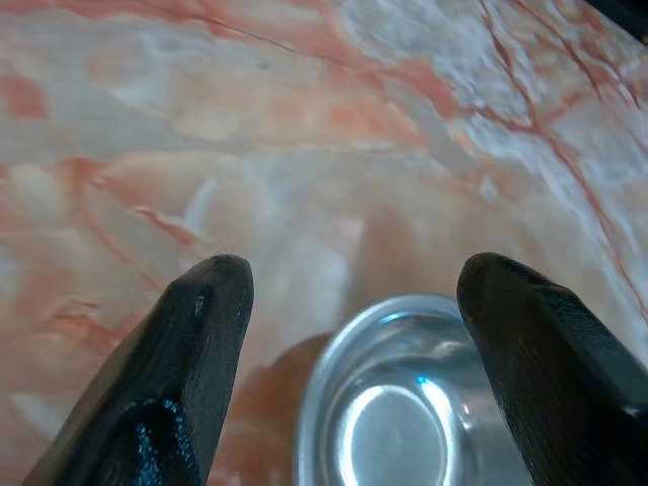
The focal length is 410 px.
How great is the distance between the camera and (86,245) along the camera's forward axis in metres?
0.167

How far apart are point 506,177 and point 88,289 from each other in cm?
28.4

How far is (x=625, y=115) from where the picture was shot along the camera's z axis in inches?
18.25

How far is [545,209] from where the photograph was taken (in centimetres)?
31.6

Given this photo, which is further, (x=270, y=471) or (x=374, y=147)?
(x=374, y=147)

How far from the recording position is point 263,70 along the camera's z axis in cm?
25.1

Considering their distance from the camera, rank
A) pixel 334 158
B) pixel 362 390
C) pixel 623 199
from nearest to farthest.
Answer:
1. pixel 362 390
2. pixel 334 158
3. pixel 623 199

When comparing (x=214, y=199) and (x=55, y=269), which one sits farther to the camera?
(x=214, y=199)

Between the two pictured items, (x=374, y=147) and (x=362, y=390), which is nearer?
(x=362, y=390)

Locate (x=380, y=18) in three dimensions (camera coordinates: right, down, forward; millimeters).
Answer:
(41, -178, 331)

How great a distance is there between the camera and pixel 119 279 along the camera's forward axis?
167mm

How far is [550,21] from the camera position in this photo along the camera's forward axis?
0.489 meters

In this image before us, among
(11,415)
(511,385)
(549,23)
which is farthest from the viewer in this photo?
(549,23)

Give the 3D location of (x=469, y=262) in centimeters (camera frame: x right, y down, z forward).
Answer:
(3.5, 0.6, 10.2)

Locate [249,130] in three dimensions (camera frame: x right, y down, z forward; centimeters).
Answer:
(-4.4, -6.0, 22.7)

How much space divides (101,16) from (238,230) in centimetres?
14.0

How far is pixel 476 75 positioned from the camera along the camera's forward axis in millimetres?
358

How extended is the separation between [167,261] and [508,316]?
0.472 ft

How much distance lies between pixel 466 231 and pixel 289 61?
15.9cm

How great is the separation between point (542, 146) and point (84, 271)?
1.164ft

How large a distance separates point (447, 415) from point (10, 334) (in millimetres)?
184

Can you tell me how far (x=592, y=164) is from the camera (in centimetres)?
38.0

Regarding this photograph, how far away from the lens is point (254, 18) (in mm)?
267
